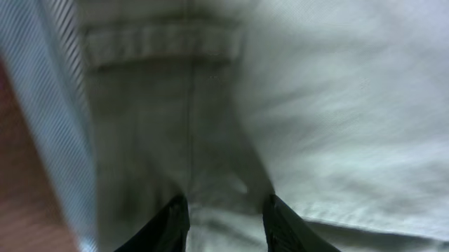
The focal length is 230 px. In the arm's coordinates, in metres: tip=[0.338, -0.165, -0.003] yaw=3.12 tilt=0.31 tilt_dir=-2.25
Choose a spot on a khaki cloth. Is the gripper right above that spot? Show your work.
Khaki cloth: at (210, 140)
Where the gripper would land: (220, 196)
Error right in the picture ~ -0.005 m
Error up in the picture ~ 0.027 m
Picture right, in the arm's axes = (cos(yaw), sin(yaw)) = (cos(3.12), sin(3.12)) = (-1.000, 0.022)
Picture up, in the arm's axes = (-sin(yaw), cos(yaw)) = (-0.022, -1.000)
Move = error right * picture right + error up * picture up = -0.005 * (-1.000, 0.022) + 0.027 * (-0.022, -1.000) = (0.004, -0.027) m
Target = tip + move = (0.338, -0.165) + (0.004, -0.027) = (0.342, -0.192) m
Length of the move = sqrt(0.004**2 + (-0.027)**2) = 0.027 m
Lined up (within 0.02 m)? 0.027 >= 0.02, so no
